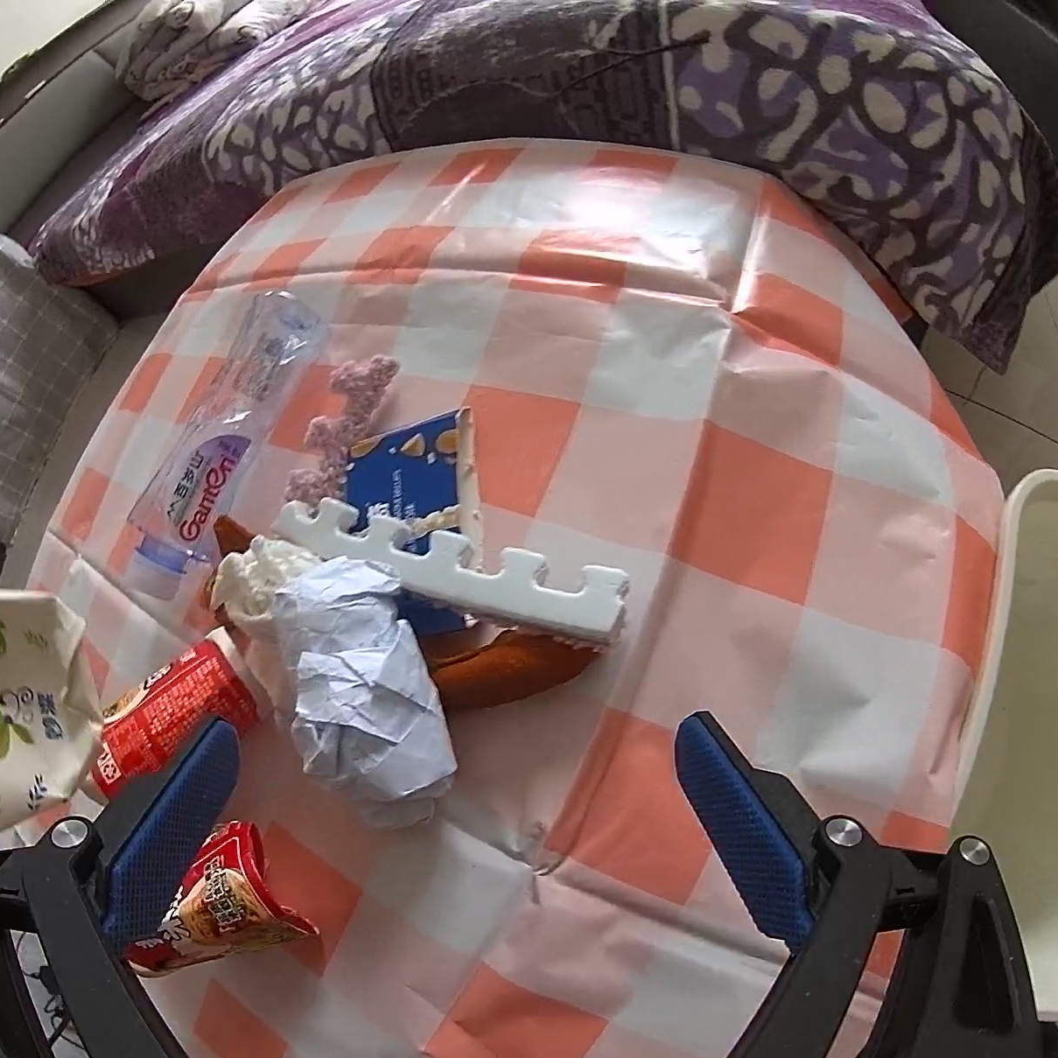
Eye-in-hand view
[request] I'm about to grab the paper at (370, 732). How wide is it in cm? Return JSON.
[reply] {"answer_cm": 4.6}
